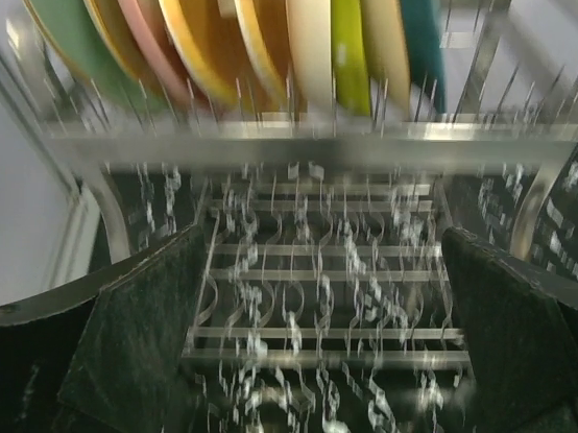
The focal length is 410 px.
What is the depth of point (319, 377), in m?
0.502
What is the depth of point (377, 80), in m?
0.261
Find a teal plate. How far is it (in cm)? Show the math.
Position in the image: (419, 10)
Edges: (403, 24), (440, 19)
Span in the image = sqrt((440 - 403)^2 + (24 - 19)^2) = 37 px
True span ≈ 2.2 cm
Depth = focal length * true span / span in the image = 410 * 2.2 / 37 = 24.4 cm
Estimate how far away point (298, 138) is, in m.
0.251
